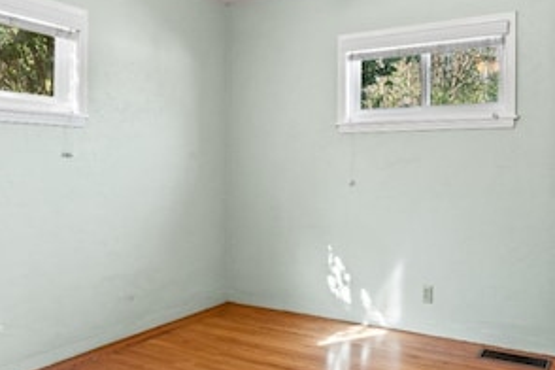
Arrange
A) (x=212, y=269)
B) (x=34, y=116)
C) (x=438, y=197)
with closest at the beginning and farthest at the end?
(x=34, y=116) → (x=438, y=197) → (x=212, y=269)

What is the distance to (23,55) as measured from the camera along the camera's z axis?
120 inches

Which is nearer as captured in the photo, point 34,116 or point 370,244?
point 34,116

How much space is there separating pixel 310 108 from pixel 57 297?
7.12 feet

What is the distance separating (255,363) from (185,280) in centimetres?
116

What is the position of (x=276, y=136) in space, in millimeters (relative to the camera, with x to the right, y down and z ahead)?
(-4, -383, 4265)

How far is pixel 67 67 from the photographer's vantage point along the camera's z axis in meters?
3.26

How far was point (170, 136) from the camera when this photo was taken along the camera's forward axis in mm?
3959

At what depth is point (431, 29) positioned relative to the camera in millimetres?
3562

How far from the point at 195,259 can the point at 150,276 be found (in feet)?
1.59

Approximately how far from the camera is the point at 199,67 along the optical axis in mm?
4209

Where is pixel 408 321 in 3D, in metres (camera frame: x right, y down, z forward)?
(0.90, 0.93, 3.70)

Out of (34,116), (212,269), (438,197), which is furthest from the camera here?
(212,269)

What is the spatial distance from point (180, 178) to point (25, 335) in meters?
1.52

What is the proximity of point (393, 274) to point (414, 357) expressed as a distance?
0.68 meters

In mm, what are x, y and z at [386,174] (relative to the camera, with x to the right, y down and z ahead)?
(763, -75, 3776)

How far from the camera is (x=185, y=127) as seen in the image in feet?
13.4

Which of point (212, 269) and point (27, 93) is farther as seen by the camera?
point (212, 269)

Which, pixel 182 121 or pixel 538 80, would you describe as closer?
pixel 538 80

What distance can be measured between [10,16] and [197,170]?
1728 millimetres

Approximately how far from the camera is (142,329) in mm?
3718

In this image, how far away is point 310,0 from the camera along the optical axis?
4.06m

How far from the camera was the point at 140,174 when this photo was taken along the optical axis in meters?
3.71
